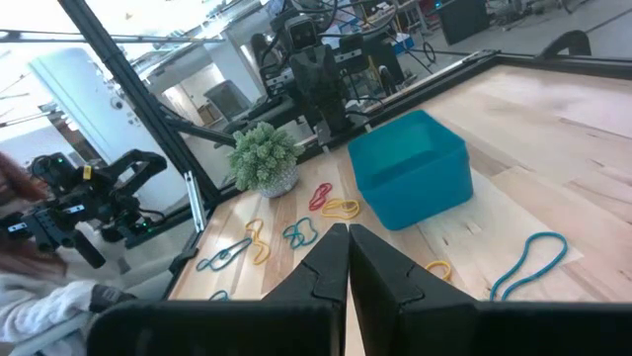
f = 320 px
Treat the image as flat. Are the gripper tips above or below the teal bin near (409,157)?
Below
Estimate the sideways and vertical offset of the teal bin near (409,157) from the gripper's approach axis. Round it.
Right 13cm and down 8cm
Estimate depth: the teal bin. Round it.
49cm
